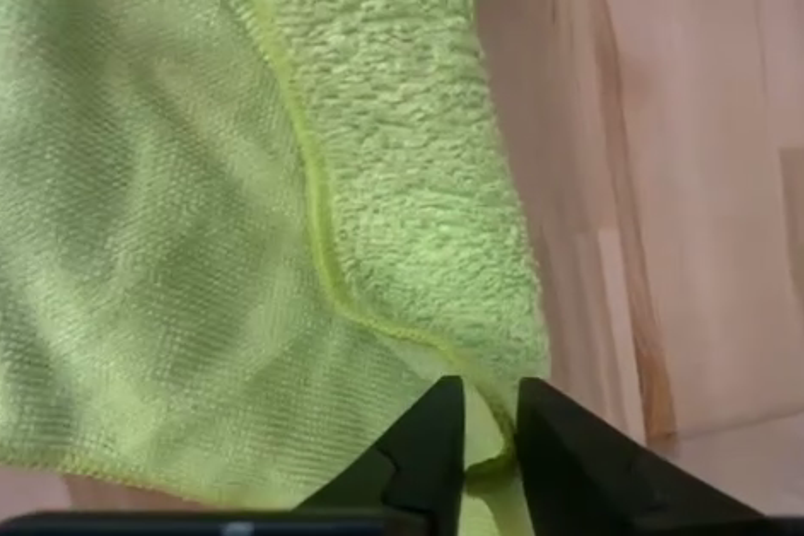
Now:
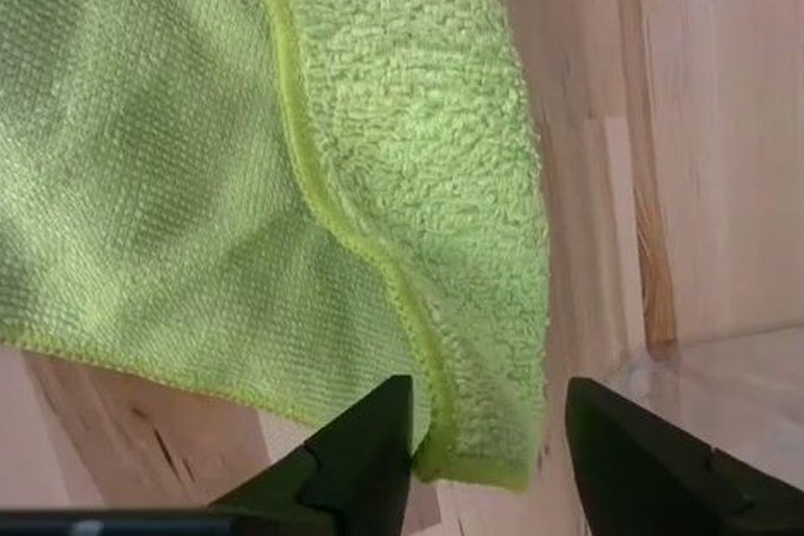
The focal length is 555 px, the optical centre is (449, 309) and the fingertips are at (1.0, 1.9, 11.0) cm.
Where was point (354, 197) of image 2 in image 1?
[374, 309]
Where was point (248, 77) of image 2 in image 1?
[274, 216]
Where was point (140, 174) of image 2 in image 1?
[178, 312]
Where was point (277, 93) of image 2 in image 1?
[305, 223]
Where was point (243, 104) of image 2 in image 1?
[269, 240]
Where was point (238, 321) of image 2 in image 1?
[261, 440]
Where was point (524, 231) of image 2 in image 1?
[526, 346]
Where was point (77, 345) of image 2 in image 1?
[113, 467]
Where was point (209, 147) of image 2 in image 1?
[238, 281]
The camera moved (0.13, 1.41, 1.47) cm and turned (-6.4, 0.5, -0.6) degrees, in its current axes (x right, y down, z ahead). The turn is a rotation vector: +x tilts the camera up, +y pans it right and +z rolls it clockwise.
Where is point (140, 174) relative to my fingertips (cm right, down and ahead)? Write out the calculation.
Same point in image 1: (178, 312)
Lens distortion: small
Without the rotation = (178, 312) rotated by (6.4, -0.5, 0.6) degrees = (171, 247)
Shift in y = 247 - 174 = 73 px
Pixels from centre = 247 - 309 = -62 px
Depth = (focal length × move down - pixels from centre × move ahead) / shift = (555 × 1.41 - (-62) × 1.47) / 73 = (782.55 - (-91.14)) / 73 = 873.69 / 73 = 12.0 cm
Right of the camera = (x - centre x) × depth / focal length = (140 - 449) × 12.0 / 555 = -6.7 cm
Down from the camera = (y - centre y) × depth / focal length = (174 - 309) × 12.0 / 555 = -2.9 cm
Offset = (right, down, depth) - fingertips = (-6.7, -2.9, 12.0) - (1.0, 1.9, 11.0) = (-7.7, -4.8, 1.0) cm
If I closed now, would that point be between the fingertips? no
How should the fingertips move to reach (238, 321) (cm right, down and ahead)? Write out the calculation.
Same point in image 1: (261, 440)
Lens distortion: small
Without the rotation = (261, 440) rotated by (6.4, -0.5, 0.6) degrees = (258, 374)
Shift in y = 374 - 321 = 53 px
Pixels from centre = 374 - 309 = 65 px
Depth = (focal length × move down - pixels from centre × move ahead) / shift = (555 × 1.41 - 65 × 1.47) / 53 = (782.55 - 95.55) / 53 = 687 / 53 = 13.0 cm
Right of the camera = (x - centre x) × depth / focal length = (238 - 449) × 13.0 / 555 = -4.9 cm
Down from the camera = (y - centre y) × depth / focal length = (321 - 309) × 13.0 / 555 = 0.3 cm
Offset = (right, down, depth) - fingertips = (-4.9, 0.3, 13.0) - (1.0, 1.9, 11.0) = (-5.9, -1.6, 2.0) cm
If I closed now, would that point be between the fingertips? no
